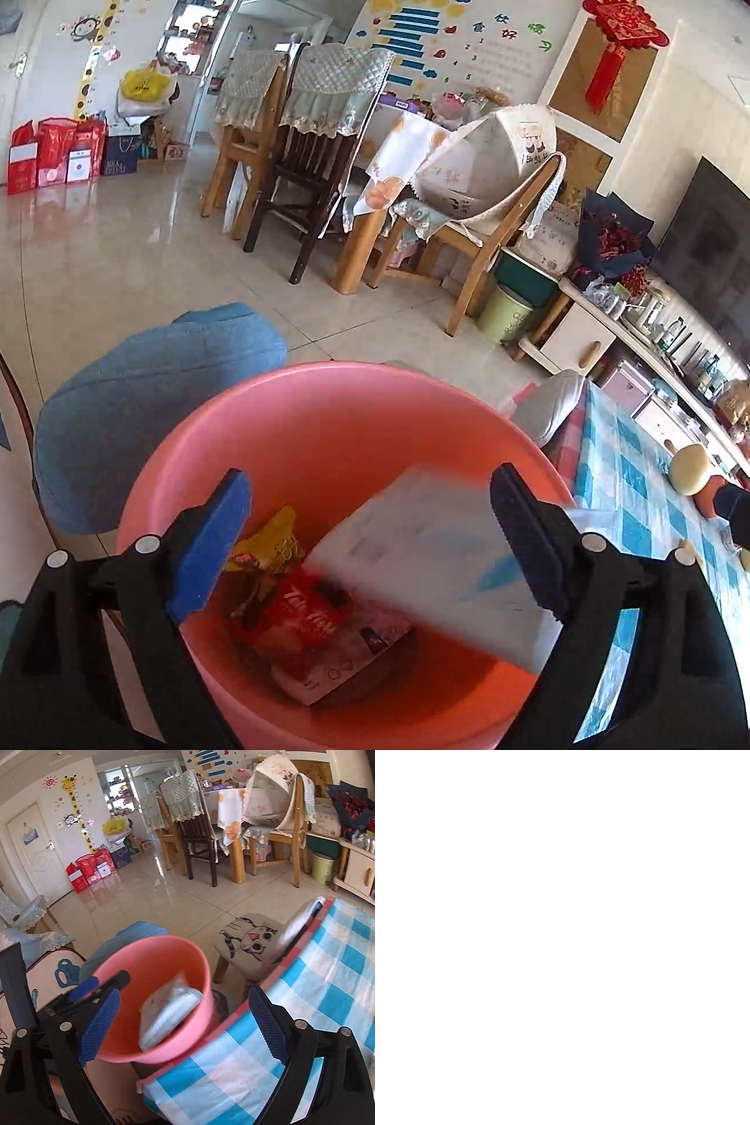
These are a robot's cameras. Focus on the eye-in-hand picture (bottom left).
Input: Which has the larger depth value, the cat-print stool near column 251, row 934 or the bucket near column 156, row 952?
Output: cat-print stool
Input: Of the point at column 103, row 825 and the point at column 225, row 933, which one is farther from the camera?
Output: point at column 103, row 825
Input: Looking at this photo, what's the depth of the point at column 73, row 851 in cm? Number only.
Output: 229
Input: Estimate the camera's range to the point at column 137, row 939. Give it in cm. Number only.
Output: 42
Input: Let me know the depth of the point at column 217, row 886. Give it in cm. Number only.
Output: 142
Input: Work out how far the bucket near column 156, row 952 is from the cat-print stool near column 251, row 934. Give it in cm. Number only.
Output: 39
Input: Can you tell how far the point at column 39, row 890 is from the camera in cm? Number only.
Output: 220
